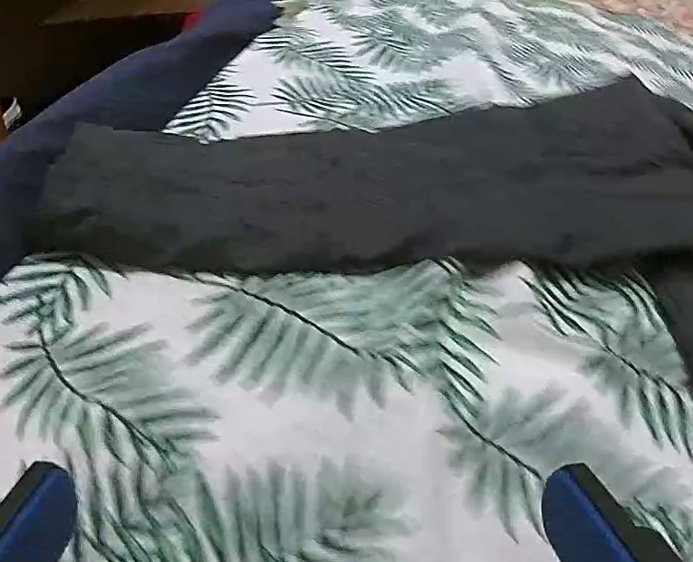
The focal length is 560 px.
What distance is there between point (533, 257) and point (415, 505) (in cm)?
15.9

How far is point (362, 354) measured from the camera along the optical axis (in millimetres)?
224

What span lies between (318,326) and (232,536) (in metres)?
0.103

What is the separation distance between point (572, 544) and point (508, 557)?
77 mm

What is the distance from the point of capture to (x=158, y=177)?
294mm

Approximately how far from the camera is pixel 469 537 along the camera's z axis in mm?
163

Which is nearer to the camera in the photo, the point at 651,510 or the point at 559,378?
the point at 651,510

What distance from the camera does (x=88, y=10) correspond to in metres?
1.011

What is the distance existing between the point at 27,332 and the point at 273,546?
0.479ft

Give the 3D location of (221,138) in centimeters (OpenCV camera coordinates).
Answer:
(-8.8, -10.3, 38.3)

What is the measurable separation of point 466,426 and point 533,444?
2.8cm

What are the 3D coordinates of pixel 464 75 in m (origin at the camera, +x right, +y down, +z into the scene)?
(0.105, -0.181, 0.460)

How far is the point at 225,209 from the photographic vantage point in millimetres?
283

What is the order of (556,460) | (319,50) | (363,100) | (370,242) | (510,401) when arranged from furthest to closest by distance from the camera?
(319,50) > (363,100) > (370,242) > (510,401) > (556,460)

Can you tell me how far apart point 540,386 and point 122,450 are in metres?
0.167

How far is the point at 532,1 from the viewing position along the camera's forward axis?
81.6 centimetres

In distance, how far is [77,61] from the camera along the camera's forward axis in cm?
103.4

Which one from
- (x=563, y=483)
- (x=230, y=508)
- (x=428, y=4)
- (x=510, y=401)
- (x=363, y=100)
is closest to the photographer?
(x=563, y=483)

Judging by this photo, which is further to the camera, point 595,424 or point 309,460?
point 595,424

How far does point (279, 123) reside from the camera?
0.402m

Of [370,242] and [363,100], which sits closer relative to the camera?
[370,242]

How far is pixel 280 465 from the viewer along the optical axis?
18.2 centimetres

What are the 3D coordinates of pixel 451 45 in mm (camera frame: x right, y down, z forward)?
(111, -244, 535)
